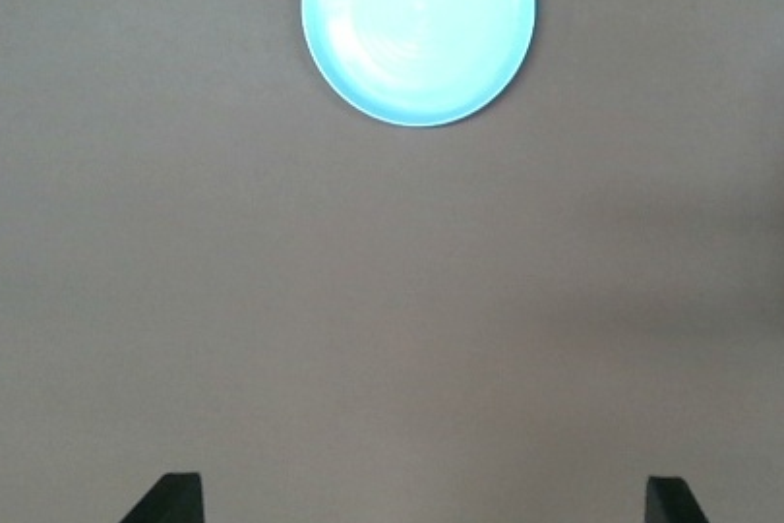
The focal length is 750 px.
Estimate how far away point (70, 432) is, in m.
0.680
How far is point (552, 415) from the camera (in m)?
0.667
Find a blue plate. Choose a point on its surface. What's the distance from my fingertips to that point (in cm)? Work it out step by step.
Where the fingertips would meet: pixel (423, 518), depth ≈ 16.4 cm
Blue plate: pixel (419, 8), depth ≈ 60.3 cm
Forward = object depth - fingertip depth = 60.3 - 16.4 = 43.9 cm
Right of the fingertips ≈ -3.1 cm
Down from the fingertips ≈ -24.4 cm
Straight-line distance = √(forward² + right² + down²) = √(43.9² + (-3.1)² + (-24.4)²) = 50.3 cm
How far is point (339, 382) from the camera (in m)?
0.665
